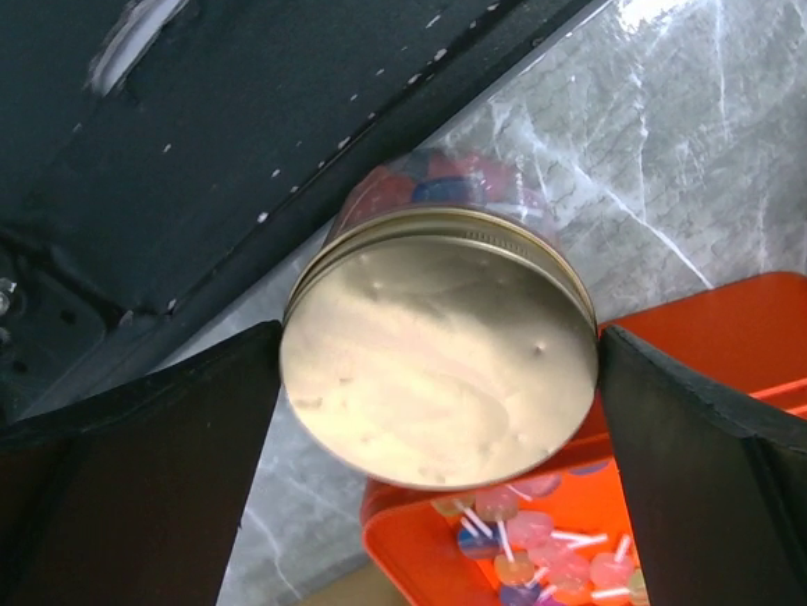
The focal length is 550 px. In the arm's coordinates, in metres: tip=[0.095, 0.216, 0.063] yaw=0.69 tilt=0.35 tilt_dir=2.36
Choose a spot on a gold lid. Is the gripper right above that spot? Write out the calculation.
Gold lid: at (443, 342)
Going straight down, the gripper lands at: (436, 337)
Error right in the picture: about 0.003 m
Error up in the picture: about 0.012 m
Picture right, in the arm's axes = (cos(yaw), sin(yaw)) = (cos(0.69), sin(0.69)) = (0.771, 0.637)
Picture up, in the arm's axes = (-sin(yaw), cos(yaw)) = (-0.637, 0.771)
Move = error right * picture right + error up * picture up = 0.003 * (0.771, 0.637) + 0.012 * (-0.637, 0.771) = (-0.005, 0.011) m
New position = tip + move = (0.095, 0.216) + (-0.005, 0.011) = (0.090, 0.227) m
Distance to move = sqrt((-0.005)^2 + 0.011^2) = 0.012 m
Lined up (within 0.02 m)? 0.012 < 0.02, so yes
